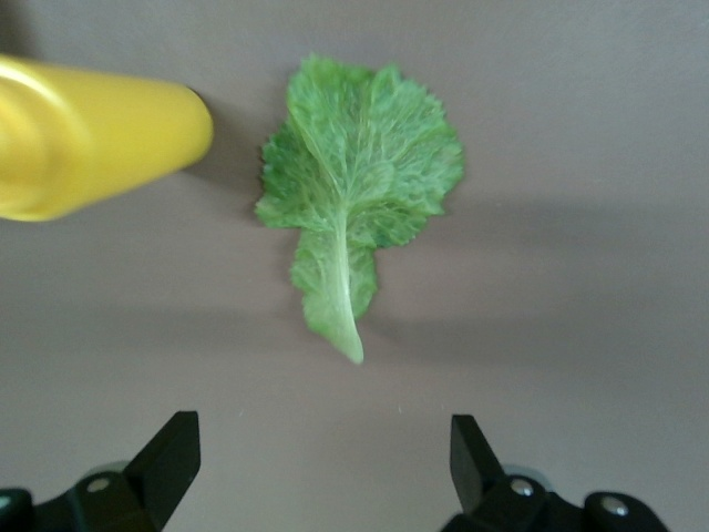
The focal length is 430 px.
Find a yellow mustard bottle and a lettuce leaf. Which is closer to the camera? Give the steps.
Yellow mustard bottle: pixel (86, 137), depth ≈ 12.9 cm
Lettuce leaf: pixel (362, 161), depth ≈ 24.5 cm
Depths: 12.9 < 24.5
Closer to the camera: yellow mustard bottle
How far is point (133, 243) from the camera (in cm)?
28.0
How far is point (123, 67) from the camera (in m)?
0.244
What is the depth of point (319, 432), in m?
0.334
